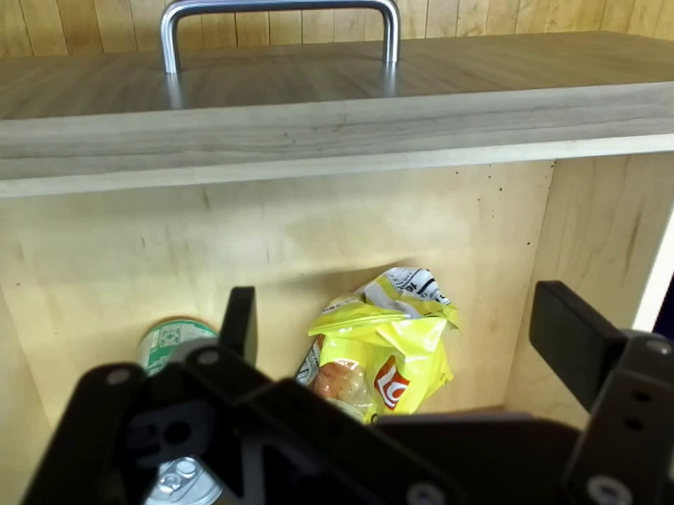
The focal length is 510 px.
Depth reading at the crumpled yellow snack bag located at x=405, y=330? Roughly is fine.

12 in

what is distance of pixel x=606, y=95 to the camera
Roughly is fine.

7 in

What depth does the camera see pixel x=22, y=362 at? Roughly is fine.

13 in

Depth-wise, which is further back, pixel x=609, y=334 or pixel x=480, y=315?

pixel x=480, y=315

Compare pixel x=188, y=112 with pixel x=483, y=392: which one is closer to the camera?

pixel x=188, y=112

